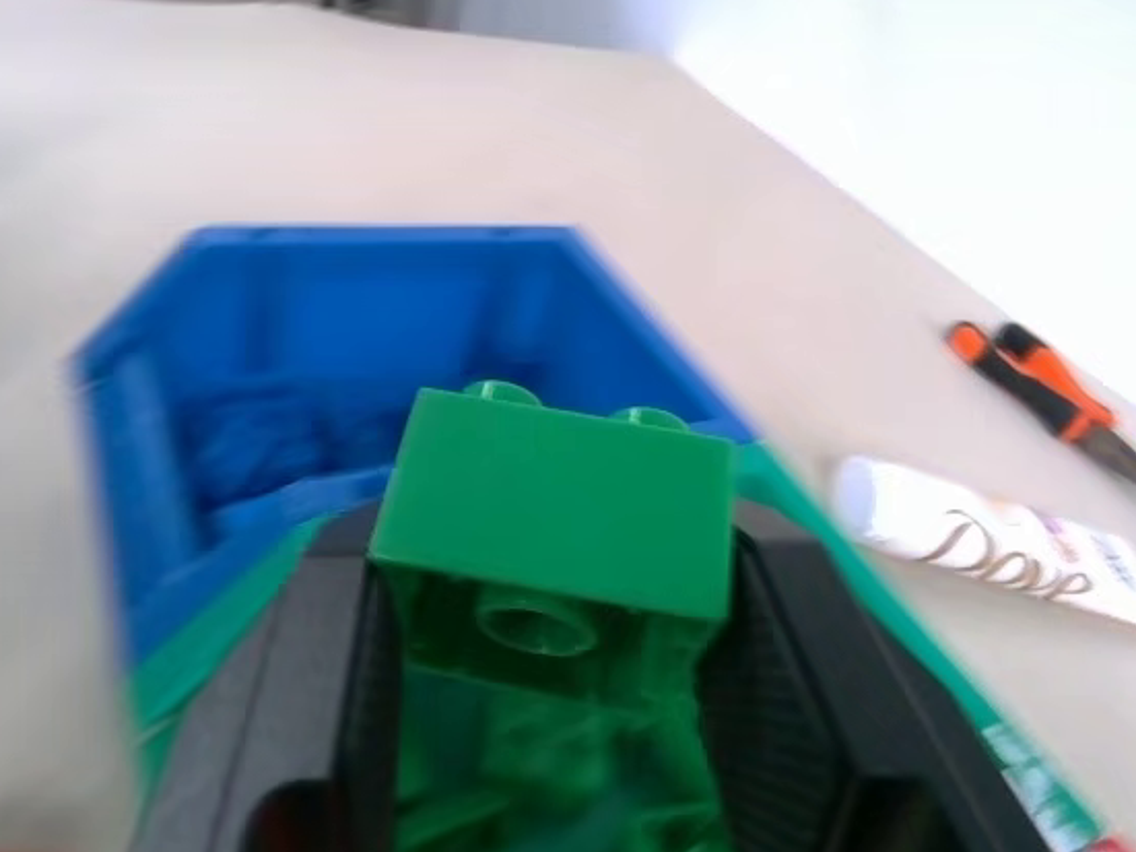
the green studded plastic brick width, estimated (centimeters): 3.2
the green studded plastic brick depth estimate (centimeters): 7.6
